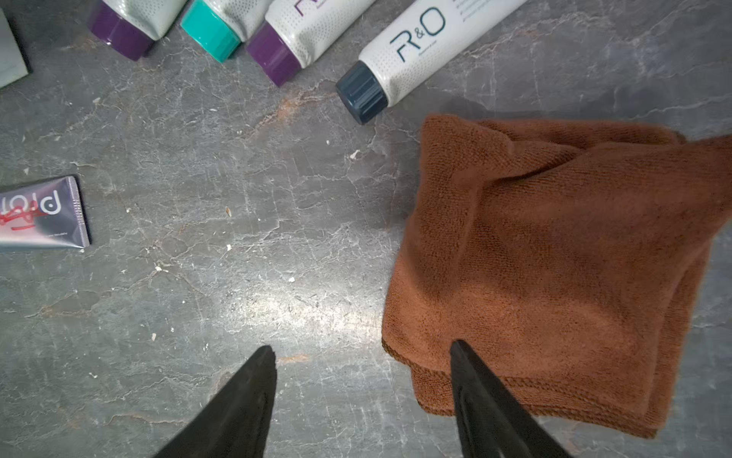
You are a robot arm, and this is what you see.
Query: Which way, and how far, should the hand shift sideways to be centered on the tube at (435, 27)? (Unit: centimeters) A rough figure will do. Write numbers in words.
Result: Right four centimetres.
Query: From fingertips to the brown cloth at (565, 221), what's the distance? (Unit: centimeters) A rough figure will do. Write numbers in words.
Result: Twelve centimetres.
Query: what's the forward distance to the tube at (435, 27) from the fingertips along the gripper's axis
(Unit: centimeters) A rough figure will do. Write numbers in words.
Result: Ten centimetres.
